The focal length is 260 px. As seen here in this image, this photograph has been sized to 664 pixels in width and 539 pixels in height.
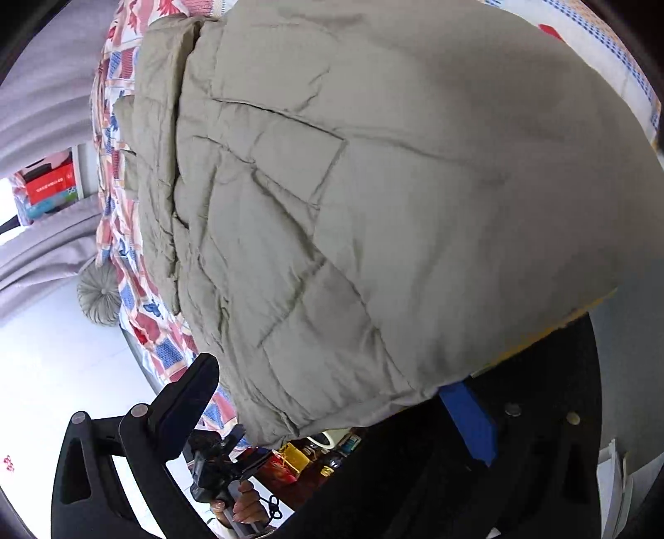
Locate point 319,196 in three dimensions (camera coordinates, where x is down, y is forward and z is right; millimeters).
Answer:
(-36, 102, -2)

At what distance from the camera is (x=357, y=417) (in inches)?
4.86

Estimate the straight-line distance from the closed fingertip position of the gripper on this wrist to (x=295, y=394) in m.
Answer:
0.046

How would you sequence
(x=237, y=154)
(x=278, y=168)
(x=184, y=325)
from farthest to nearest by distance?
(x=184, y=325), (x=237, y=154), (x=278, y=168)

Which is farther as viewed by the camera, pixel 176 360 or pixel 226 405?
pixel 176 360

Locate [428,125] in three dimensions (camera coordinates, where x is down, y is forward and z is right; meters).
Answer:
(-0.047, 0.061, 0.031)

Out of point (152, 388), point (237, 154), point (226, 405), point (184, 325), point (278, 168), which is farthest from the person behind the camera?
point (152, 388)

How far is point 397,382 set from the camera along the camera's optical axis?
94 millimetres

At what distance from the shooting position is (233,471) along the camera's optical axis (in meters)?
0.284

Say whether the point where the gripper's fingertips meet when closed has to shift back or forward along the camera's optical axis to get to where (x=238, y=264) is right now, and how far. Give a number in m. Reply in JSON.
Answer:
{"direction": "forward", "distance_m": 0.043}

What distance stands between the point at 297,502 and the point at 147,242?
1.320 meters

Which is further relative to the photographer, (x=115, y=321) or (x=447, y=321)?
(x=115, y=321)

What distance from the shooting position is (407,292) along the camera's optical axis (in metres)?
0.082

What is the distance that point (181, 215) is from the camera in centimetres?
27.2

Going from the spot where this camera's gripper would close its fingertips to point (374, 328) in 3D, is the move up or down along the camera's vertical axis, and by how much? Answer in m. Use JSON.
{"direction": "up", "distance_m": 0.019}

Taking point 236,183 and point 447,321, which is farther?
point 236,183

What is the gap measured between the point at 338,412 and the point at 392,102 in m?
0.147

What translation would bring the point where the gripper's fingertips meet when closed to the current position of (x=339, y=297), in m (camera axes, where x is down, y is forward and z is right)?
(-0.031, -0.023, 0.005)

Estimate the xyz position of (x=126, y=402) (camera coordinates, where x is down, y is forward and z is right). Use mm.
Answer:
(564, 840, -943)

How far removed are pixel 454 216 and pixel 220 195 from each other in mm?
158

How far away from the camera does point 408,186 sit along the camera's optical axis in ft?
0.240

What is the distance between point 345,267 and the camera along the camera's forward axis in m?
0.100

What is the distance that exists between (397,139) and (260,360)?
165 mm

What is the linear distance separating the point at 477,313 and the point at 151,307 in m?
0.944

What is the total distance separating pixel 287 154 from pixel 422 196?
6.8cm

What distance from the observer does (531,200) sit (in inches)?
1.86

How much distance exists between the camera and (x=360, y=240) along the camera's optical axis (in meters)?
0.092
